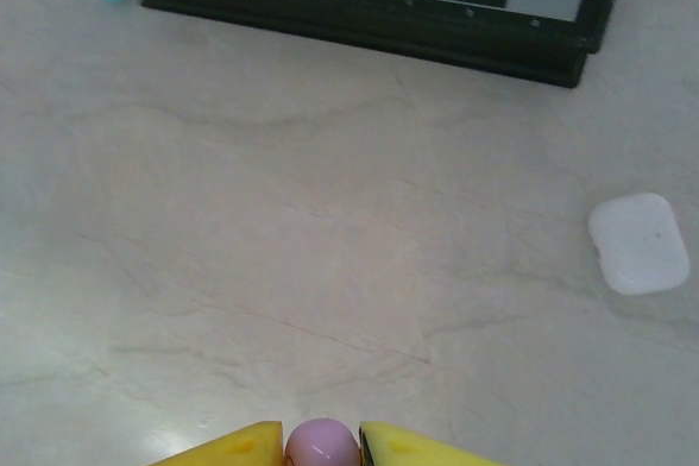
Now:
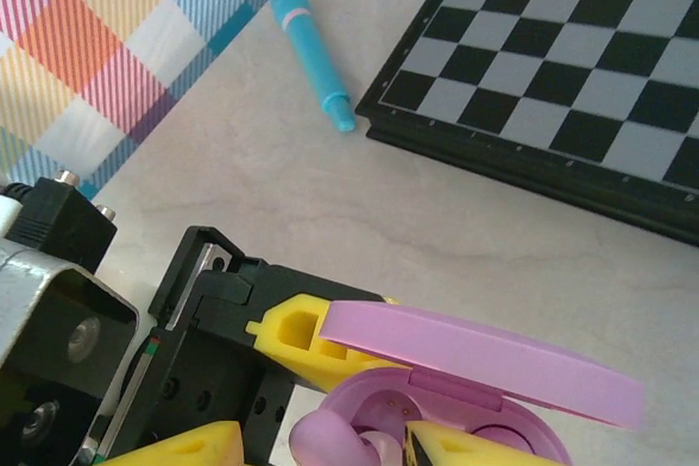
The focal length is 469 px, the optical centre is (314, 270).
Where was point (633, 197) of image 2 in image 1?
[418, 22]
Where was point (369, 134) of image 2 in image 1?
[144, 2]
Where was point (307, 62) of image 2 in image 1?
out of view
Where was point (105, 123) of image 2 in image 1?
out of view
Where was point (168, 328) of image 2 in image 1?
out of view
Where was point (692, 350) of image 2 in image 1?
[492, 176]
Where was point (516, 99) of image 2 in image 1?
out of view
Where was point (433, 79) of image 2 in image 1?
out of view
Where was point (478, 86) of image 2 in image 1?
out of view
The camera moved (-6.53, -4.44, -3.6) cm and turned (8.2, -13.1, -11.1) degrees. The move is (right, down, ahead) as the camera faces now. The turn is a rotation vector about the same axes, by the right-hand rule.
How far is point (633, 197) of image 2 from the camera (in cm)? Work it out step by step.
In image 1: (418, 22)
Lens distortion: small
With the camera's turn undone = (418, 22) rotated by (-8.2, 13.1, 11.1) degrees = (570, 119)
Shift in y = 119 − 197 = -78 px
Pixels from centre = 119 − 270 = -151 px
Depth = (focal length × move down − pixels from centre × move ahead) / shift = (469 × (-4.44) − (-151) × (-3.6)) / (-78) = (-2082.36 − 543.6) / (-78) = -2625.96 / (-78) = 33.7 cm
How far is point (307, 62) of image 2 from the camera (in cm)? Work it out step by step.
In image 1: out of view, so can't triangulate
Estimated depth ≈ 51.7 cm
